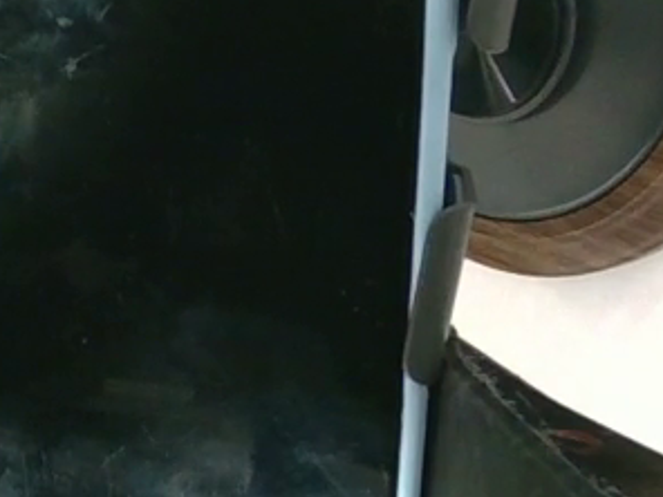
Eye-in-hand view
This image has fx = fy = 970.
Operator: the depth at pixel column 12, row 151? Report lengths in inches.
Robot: 4.3 in
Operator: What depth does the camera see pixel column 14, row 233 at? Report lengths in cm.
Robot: 11.4 cm
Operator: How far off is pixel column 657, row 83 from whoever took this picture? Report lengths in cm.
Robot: 16.7 cm
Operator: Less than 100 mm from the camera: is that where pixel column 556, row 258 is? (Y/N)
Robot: N
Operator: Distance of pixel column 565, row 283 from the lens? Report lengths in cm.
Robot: 19.3 cm
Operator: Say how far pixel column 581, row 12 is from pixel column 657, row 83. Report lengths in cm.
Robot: 1.7 cm
